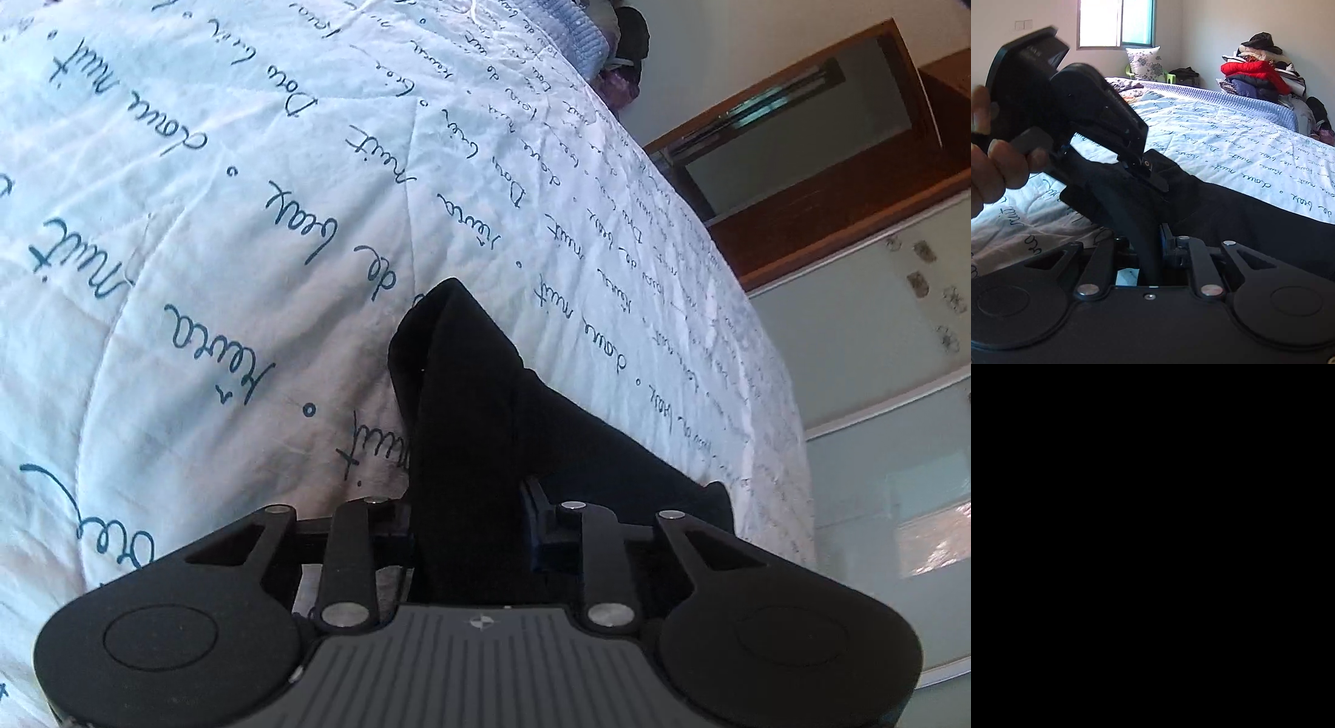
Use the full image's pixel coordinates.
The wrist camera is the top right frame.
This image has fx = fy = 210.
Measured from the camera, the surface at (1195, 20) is 228 cm away.
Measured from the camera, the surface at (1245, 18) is 177 cm away.
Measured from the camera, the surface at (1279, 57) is 156 cm away.
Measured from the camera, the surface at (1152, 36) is 235 cm away.
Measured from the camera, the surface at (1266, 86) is 151 cm away.
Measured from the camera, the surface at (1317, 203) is 23 cm away.
